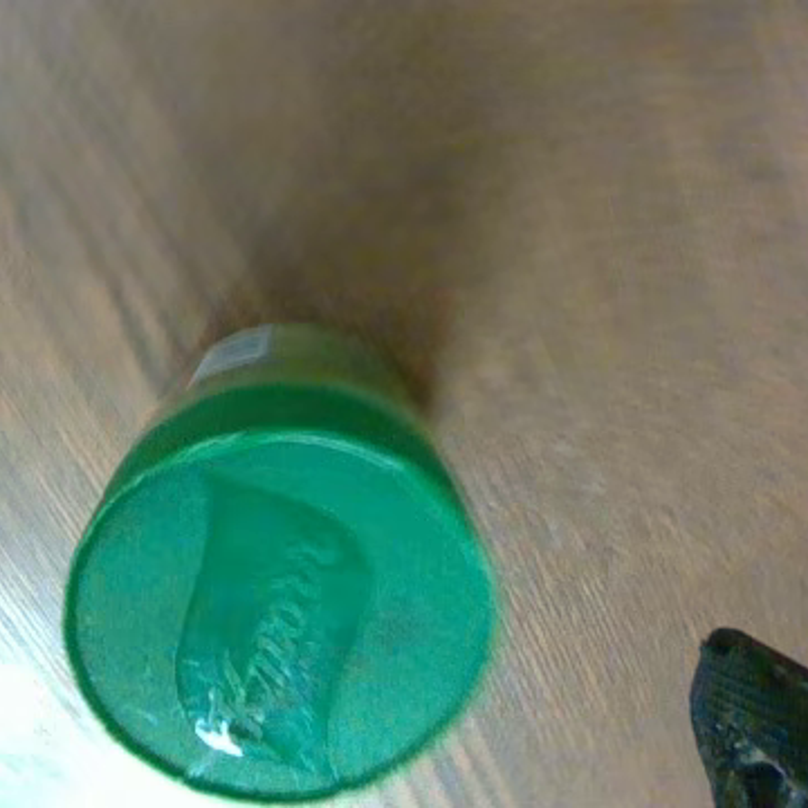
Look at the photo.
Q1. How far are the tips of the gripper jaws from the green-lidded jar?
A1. roughly 1.5 cm

